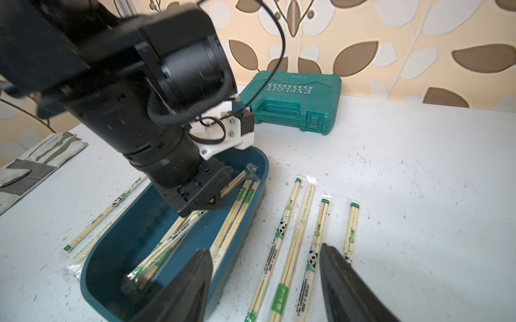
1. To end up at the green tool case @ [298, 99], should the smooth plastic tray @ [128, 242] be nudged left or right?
right
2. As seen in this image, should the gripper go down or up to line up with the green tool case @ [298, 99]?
up
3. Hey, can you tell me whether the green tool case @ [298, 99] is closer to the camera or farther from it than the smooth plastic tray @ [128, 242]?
farther
